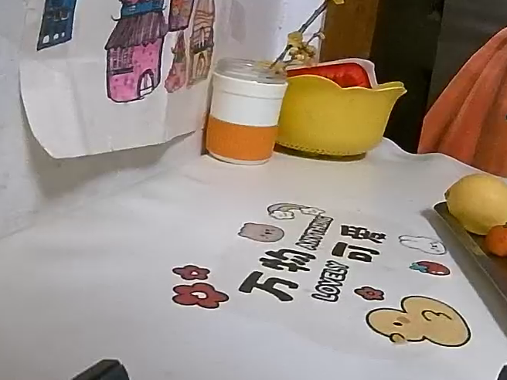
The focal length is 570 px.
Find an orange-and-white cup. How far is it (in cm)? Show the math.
Location: (245, 103)
Endpoints: (209, 105), (277, 119)
Apparent size = √((277 − 209)² + (119 − 105)²) = 69 px
Real size ≈ 7.7 cm
Distance from the camera = focal length × real size ÷ apparent size = 570 × 7.7 ÷ 69 = 63.6 cm
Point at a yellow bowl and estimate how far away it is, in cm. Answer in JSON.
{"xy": [335, 121], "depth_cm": 67.7}
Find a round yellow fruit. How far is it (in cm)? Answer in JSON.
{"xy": [481, 201], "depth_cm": 48.8}
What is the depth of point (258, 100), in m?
0.60
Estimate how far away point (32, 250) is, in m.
0.32
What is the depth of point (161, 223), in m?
0.41
